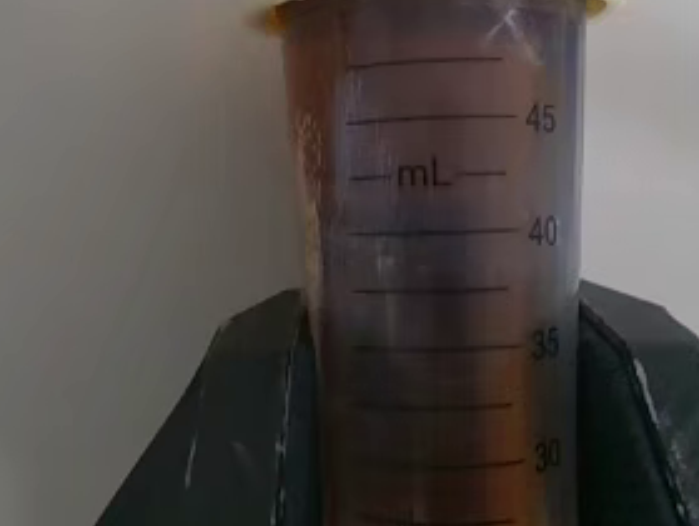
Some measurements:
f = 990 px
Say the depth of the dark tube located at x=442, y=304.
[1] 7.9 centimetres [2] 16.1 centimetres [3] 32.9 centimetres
1
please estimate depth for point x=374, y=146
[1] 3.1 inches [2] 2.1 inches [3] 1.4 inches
1
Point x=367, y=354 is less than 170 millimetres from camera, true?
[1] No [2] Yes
2
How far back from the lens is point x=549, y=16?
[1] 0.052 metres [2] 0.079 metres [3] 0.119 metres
2
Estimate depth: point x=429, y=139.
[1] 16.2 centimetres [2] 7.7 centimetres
2
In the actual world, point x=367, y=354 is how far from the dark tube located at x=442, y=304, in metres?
0.008 metres
